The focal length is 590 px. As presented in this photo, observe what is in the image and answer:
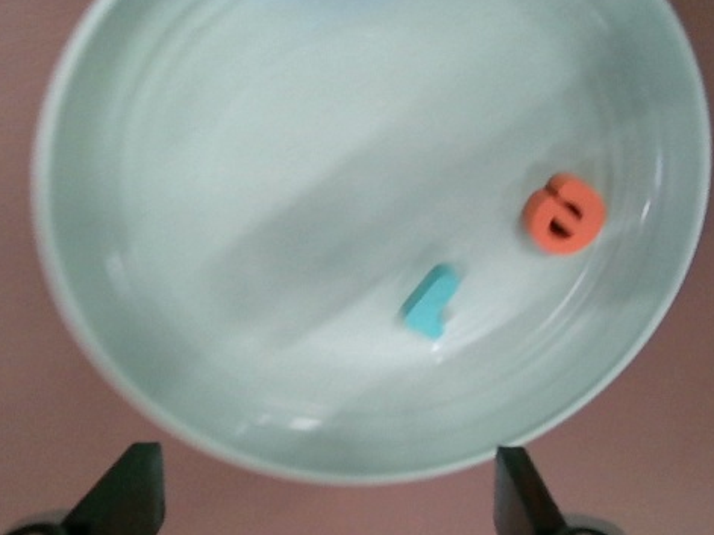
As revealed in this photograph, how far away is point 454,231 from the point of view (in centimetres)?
20.2

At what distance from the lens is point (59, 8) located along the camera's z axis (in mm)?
164

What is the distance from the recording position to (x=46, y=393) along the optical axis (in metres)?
0.230

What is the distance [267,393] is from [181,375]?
0.033 metres

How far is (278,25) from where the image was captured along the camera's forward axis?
165mm

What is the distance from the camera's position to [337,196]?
19.4cm

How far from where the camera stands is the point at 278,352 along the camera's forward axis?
22.1 cm

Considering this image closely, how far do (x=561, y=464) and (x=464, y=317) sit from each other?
0.332 ft

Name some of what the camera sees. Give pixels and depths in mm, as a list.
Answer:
- green plate (159, 94): 171 mm

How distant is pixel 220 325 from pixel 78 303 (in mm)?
49

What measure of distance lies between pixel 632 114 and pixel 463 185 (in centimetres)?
5.6

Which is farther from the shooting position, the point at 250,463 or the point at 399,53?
the point at 250,463

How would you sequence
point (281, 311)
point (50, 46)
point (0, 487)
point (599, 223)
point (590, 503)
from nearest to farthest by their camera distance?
point (50, 46) < point (599, 223) < point (281, 311) < point (0, 487) < point (590, 503)

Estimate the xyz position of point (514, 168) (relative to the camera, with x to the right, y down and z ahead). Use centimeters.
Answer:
(5.2, -3.3, 19.2)

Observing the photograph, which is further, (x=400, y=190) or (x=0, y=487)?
(x=0, y=487)

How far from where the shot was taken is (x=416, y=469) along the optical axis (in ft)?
0.736

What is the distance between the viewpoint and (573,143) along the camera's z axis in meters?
0.187

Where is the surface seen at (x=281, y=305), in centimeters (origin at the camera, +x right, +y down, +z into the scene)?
(-2.7, 1.3, 21.2)
